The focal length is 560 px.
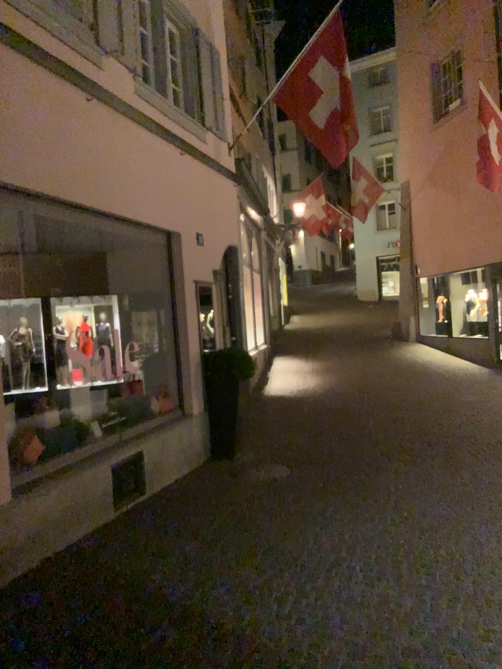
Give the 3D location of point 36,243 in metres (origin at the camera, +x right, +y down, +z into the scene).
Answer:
(-1.78, -0.70, 4.68)

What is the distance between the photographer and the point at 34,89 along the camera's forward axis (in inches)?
162

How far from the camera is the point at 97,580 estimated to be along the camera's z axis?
364 cm

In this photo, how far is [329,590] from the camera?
3.58 m

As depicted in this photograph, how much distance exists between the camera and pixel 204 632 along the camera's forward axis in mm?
3061

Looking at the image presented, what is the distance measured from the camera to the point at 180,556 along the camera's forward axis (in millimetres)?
4016

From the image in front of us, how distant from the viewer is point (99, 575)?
3.71 meters

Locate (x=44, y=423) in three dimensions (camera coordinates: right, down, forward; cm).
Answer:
(-168, 79, 458)

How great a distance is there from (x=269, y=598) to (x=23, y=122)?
3.61 meters

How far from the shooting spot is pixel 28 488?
390 centimetres

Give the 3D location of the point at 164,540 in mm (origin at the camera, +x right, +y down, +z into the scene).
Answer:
(-649, 1631, 4277)

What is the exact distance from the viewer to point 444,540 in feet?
14.5

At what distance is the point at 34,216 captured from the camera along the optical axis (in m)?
4.39

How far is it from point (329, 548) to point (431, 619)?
1.03 meters
